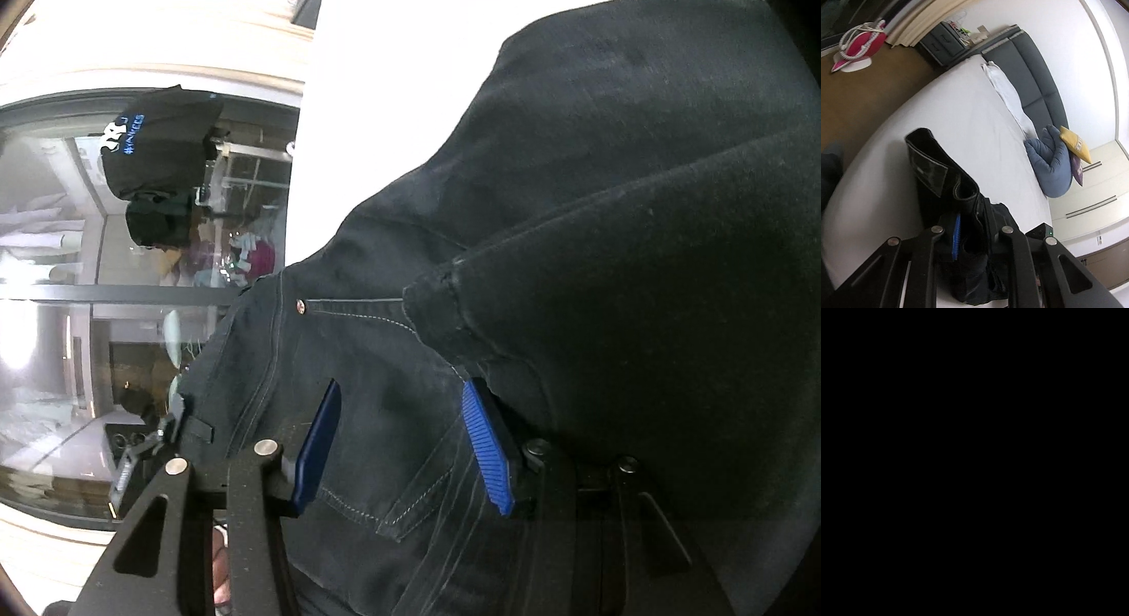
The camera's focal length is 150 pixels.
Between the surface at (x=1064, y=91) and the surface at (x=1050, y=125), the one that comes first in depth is the surface at (x=1050, y=125).
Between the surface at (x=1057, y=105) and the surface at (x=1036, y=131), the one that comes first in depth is the surface at (x=1057, y=105).
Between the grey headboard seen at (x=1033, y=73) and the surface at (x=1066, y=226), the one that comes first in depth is the grey headboard seen at (x=1033, y=73).
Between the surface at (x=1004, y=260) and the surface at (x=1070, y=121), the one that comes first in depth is the surface at (x=1004, y=260).
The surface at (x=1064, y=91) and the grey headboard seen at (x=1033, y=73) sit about 2.0 feet from each other.
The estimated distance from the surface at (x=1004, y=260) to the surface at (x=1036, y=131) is 7.1 feet.
